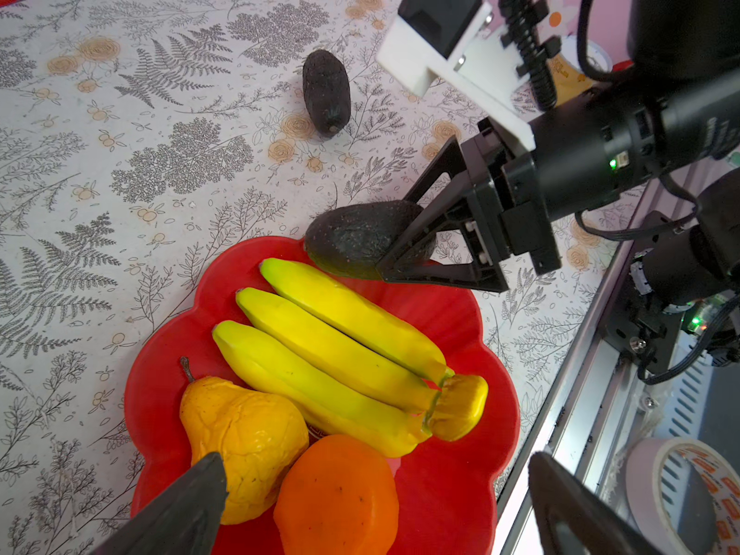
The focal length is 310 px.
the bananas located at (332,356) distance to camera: 22.2 cm
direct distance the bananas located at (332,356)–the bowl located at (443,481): 11.3 cm
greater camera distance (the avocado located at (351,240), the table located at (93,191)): the table
